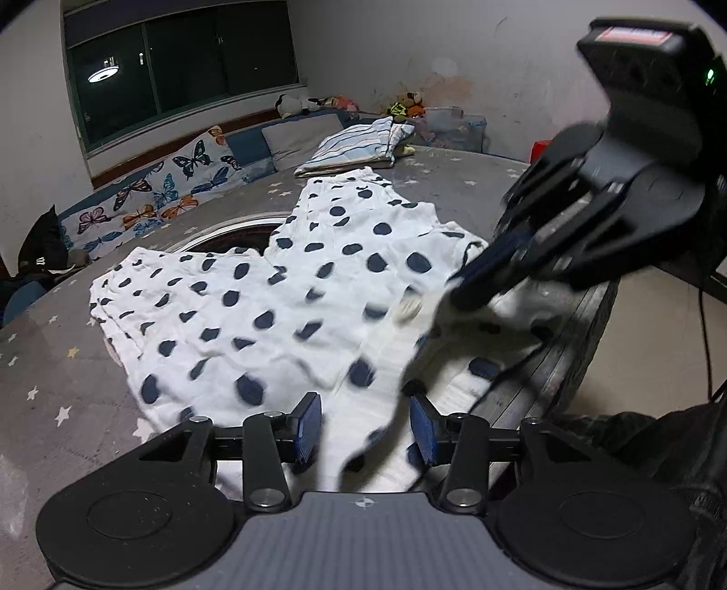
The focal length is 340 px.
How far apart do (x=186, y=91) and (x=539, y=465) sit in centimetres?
310.1

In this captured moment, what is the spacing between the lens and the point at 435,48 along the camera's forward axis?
63.08 inches

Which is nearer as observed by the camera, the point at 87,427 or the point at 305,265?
the point at 87,427

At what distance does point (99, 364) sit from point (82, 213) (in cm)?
178.1

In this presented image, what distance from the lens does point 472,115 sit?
5.719 feet

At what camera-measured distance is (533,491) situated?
2.25 inches

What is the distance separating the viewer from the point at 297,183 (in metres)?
0.603

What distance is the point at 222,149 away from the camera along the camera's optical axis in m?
1.717

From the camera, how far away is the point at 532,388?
0.192 m

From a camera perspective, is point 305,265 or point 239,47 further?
point 239,47

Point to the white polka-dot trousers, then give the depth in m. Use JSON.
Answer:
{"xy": [282, 290], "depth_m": 0.296}

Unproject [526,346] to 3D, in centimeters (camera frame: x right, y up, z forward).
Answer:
(10.9, -1.9, 21.4)

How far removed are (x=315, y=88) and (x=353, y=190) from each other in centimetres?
281.7

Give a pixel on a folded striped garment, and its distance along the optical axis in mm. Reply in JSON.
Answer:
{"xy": [358, 145], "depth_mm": 617}

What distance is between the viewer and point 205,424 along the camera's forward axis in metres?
0.092

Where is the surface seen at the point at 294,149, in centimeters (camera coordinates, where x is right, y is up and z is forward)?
(-46.7, 109.8, 199.3)

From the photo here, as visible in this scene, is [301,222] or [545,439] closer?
[545,439]

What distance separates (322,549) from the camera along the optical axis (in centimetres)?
4.7

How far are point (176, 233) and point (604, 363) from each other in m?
1.314
